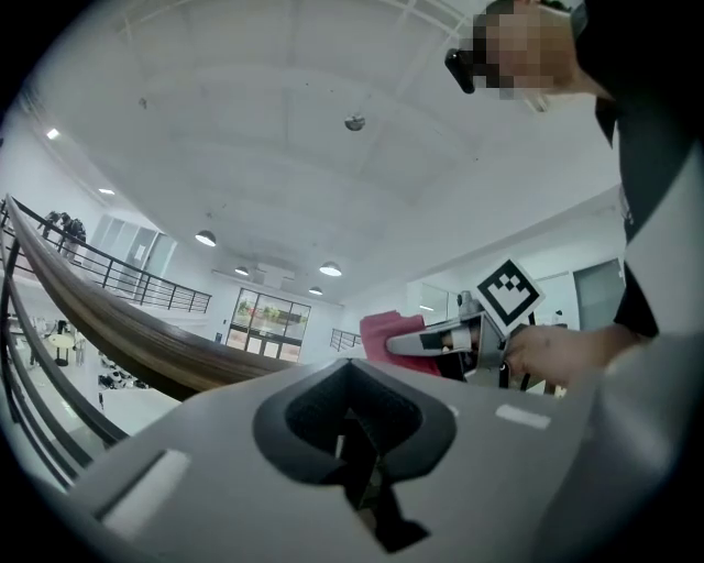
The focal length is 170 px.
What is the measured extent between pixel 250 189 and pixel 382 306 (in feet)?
13.449

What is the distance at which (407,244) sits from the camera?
299.1cm

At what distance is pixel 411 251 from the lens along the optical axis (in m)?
2.813

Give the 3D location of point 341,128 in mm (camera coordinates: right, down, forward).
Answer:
(-99, -2185, 1880)

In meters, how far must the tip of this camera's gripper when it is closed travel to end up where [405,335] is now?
0.104

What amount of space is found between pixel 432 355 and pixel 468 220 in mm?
2238

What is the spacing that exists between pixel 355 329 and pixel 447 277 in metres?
3.090

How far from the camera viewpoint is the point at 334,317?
7.432 m

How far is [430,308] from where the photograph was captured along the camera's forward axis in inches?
134.45

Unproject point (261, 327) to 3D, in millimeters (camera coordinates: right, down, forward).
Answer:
(-3755, 2019, 6535)

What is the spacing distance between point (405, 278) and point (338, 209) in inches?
81.70

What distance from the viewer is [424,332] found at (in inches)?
6.97

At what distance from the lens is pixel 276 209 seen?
11.964 ft

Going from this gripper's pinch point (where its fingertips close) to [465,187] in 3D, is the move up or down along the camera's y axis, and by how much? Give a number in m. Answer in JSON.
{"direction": "up", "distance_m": 1.322}

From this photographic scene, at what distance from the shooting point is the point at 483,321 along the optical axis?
0.138 meters

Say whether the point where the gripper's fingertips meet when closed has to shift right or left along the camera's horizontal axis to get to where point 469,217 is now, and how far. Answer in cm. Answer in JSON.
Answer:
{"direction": "right", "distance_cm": 147.8}

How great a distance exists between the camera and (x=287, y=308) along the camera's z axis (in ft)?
23.173

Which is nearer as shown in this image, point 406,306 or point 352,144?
point 352,144

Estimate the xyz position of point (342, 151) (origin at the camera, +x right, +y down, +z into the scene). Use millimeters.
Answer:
(-93, -2056, 2244)

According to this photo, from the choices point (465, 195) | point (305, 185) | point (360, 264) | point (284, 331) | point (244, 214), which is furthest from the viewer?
point (284, 331)

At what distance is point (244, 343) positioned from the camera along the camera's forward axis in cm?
612.6

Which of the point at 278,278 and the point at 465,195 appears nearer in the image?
the point at 465,195

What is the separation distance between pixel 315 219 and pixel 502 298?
13.638ft

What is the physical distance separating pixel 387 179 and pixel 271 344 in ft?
23.535

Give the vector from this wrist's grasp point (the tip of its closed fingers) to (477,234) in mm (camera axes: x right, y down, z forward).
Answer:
(1446, -568, 1446)

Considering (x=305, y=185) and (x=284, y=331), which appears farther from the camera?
(x=284, y=331)

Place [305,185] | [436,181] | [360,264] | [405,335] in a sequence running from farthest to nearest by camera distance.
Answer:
[360,264] > [305,185] > [436,181] > [405,335]
